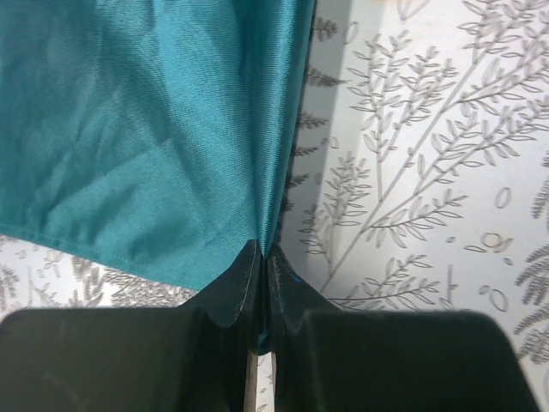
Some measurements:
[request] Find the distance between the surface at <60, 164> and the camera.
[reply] approximately 20.2 cm
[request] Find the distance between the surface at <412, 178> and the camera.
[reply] approximately 13.7 cm
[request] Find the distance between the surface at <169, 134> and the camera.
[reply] approximately 17.4 cm
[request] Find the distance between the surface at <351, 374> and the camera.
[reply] approximately 3.0 cm
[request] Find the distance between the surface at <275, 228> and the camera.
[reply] approximately 16.1 cm
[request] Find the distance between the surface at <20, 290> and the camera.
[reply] approximately 23.5 cm
